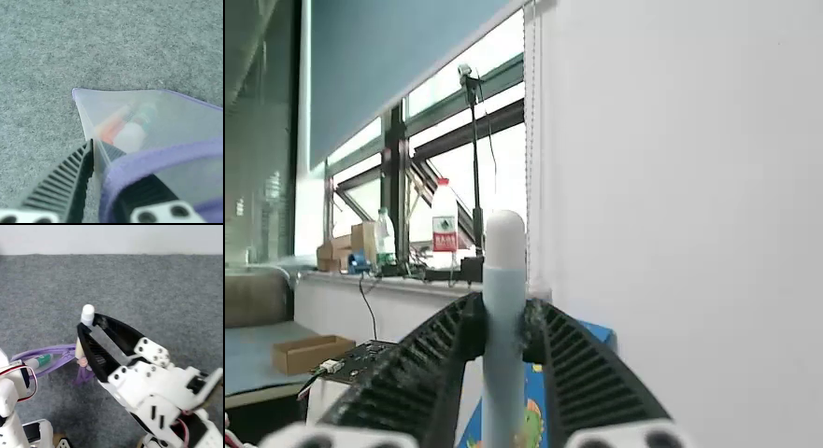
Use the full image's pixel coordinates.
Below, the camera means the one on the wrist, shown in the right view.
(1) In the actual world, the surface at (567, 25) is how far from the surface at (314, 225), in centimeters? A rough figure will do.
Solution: 253
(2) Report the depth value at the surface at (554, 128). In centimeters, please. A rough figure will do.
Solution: 77
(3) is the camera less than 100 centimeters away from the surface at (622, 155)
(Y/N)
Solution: Y
